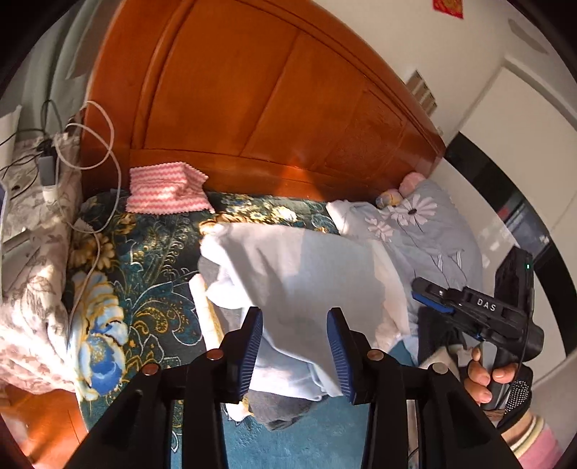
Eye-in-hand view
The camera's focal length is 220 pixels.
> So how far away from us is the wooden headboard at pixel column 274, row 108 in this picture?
45.9 centimetres
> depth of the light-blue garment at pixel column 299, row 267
21.6 centimetres
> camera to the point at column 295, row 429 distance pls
29.4 centimetres
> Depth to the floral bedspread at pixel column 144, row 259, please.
35.1 centimetres
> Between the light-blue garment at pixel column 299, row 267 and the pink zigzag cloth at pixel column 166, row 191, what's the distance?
40.3 centimetres
